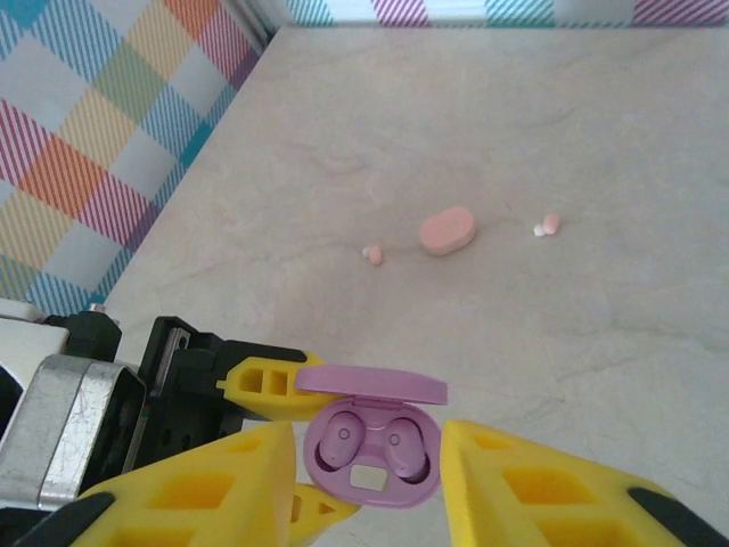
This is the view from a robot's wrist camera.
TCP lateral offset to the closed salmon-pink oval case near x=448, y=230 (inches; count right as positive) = 3.5
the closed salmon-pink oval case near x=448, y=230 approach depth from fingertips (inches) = 14.5
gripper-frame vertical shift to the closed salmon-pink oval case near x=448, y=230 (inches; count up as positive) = -3.6
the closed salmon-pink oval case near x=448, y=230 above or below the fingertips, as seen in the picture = above
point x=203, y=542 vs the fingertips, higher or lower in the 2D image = lower
